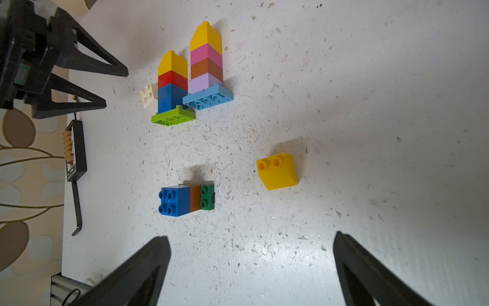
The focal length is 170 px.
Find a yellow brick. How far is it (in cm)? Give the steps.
Pixel: (275, 167)
Endpoints: (273, 155), (280, 188)
Span in the image = √((280 - 273)² + (188 - 155)²) = 34 px
True span ≈ 3.6 cm
Depth = focal length · true span / span in the image = 170 · 3.6 / 34 = 18.0 cm
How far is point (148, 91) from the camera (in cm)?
30.9
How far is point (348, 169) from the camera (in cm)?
16.7
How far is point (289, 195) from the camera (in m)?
0.192
